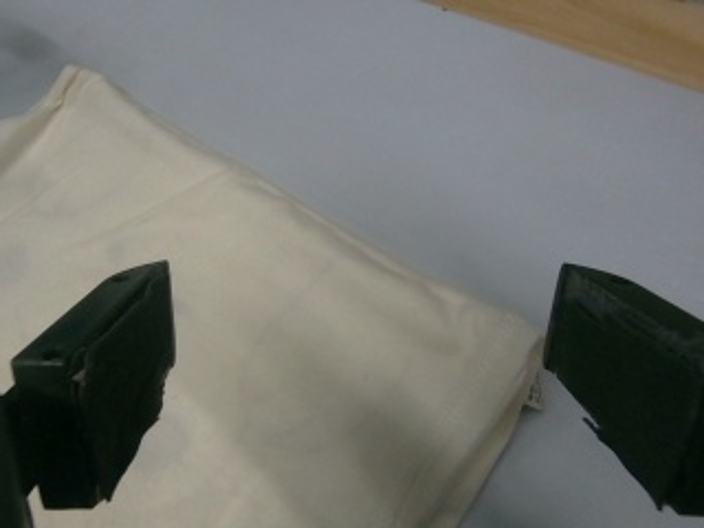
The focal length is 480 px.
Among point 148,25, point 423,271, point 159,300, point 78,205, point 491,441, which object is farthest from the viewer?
point 148,25

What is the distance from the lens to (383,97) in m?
0.23

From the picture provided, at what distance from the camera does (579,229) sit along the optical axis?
0.613 feet

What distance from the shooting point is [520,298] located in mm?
173

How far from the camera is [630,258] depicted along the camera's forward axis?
0.18 meters

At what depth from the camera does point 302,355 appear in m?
0.17

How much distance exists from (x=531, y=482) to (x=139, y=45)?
30.2 centimetres

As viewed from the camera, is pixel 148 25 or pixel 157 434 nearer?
pixel 157 434

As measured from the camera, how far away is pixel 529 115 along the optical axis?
221 mm

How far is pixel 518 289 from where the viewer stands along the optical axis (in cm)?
17.5

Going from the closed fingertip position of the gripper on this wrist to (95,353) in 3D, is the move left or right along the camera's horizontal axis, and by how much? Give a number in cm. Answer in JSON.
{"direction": "left", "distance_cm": 3.5}

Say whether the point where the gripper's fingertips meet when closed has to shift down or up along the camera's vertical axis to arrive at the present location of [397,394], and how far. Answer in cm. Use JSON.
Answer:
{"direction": "down", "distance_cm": 3.4}

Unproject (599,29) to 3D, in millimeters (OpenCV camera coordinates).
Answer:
(140, -133, 283)

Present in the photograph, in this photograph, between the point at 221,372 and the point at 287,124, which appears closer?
the point at 221,372

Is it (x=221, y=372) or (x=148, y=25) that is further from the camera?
(x=148, y=25)

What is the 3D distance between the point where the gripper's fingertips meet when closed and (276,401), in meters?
0.06

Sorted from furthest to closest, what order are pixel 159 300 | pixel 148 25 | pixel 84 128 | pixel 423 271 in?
pixel 148 25
pixel 84 128
pixel 423 271
pixel 159 300

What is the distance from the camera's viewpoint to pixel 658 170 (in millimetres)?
199

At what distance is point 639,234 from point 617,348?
12.2cm

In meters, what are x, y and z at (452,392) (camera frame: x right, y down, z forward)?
(0.032, 0.041, 0.156)

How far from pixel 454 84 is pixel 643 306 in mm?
181

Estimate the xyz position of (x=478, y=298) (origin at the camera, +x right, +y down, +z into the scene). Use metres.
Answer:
(0.044, 0.012, 0.174)

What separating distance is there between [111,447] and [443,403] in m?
0.11

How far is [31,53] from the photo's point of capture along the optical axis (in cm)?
28.8

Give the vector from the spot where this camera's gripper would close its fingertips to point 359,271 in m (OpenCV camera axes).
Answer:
(0.003, -0.006, 0.070)

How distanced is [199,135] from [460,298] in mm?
149

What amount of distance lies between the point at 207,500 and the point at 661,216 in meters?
0.19
